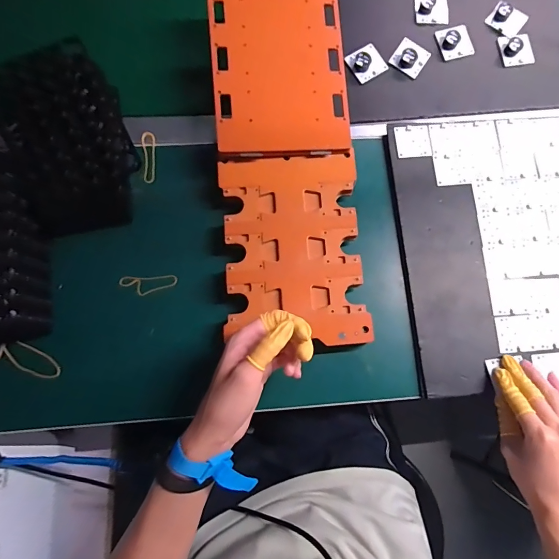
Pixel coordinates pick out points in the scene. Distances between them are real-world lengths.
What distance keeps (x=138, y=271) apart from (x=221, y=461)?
0.875 feet

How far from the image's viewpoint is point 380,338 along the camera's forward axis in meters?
0.444

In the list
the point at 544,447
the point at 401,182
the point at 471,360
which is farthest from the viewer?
the point at 401,182

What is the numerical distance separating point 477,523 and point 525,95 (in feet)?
3.426

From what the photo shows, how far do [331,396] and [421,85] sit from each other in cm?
44.6

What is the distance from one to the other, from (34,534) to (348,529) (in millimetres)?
428

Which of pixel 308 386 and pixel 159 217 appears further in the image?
pixel 159 217

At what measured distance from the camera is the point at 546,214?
451mm

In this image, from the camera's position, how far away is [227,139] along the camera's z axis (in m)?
0.448

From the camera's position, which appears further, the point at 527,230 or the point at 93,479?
the point at 93,479

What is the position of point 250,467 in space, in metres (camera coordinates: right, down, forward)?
(-0.036, 0.245, 0.486)

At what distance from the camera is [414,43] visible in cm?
50.3

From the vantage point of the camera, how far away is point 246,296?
1.437ft

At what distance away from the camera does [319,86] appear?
1.496 feet

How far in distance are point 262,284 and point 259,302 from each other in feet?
0.071

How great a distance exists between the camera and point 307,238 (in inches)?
17.51

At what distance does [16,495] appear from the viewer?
53.5 cm

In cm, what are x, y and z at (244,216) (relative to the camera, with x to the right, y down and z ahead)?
(-3.9, -7.5, 45.7)

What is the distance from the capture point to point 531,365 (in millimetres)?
406

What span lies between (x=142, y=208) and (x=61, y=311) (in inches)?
6.31

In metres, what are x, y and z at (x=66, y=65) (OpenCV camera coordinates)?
(-0.239, -0.244, 0.464)

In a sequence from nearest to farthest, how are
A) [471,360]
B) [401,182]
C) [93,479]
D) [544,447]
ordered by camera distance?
[544,447], [471,360], [401,182], [93,479]
